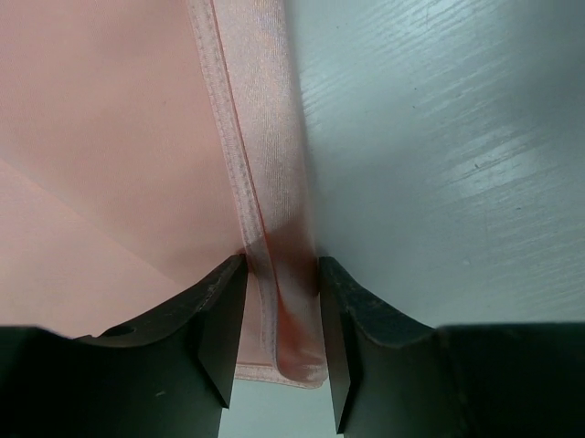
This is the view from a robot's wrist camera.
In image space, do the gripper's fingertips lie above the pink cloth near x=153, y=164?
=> No
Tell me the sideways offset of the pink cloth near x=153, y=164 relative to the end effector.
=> Left: 5.3 centimetres
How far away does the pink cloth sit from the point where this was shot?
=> 14.7 centimetres
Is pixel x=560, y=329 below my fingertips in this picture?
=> Yes
